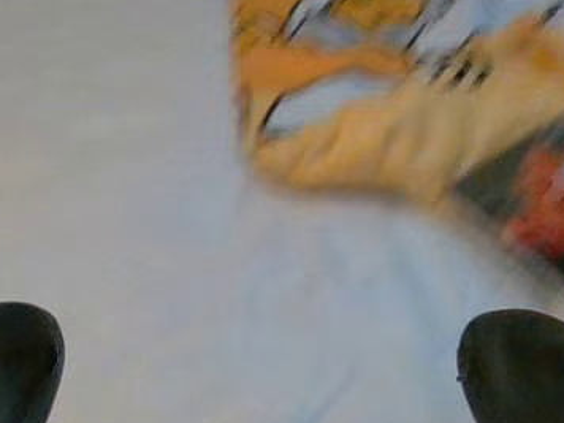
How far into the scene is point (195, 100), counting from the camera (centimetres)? 59.6 cm
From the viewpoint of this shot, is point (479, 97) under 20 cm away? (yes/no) no
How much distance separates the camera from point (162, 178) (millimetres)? 499 mm
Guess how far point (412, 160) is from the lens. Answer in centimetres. 42.6 cm
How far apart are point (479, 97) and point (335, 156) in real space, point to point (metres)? 0.103 m
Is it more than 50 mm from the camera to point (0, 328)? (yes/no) yes
